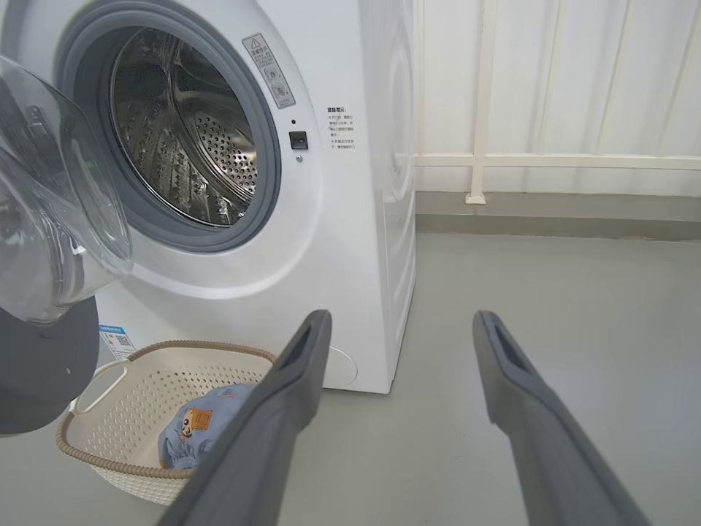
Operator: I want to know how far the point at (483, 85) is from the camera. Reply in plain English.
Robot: Looking through the camera, the point at (483, 85) is about 108.2 cm away.
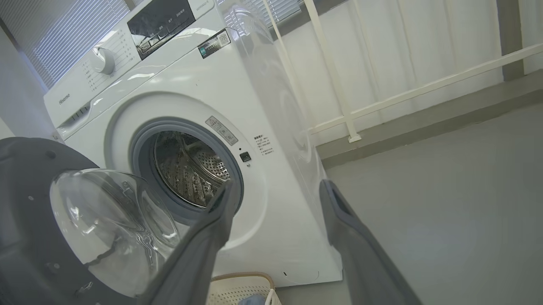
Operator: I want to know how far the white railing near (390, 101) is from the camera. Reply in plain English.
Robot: Looking through the camera, the white railing near (390, 101) is about 112.8 cm away.
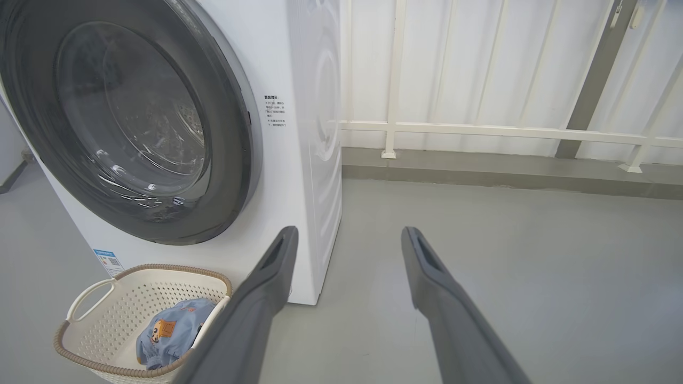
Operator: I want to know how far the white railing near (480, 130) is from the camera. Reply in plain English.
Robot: Looking through the camera, the white railing near (480, 130) is about 117.5 cm away.
